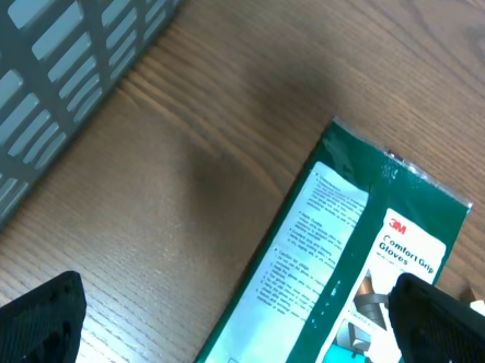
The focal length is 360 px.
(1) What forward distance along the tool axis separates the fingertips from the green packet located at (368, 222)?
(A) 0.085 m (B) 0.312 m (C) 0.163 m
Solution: (C)
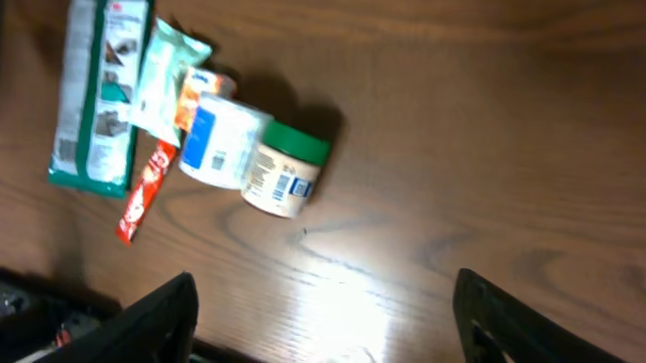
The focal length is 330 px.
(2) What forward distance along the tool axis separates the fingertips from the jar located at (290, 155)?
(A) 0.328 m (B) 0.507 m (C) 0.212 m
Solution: (C)
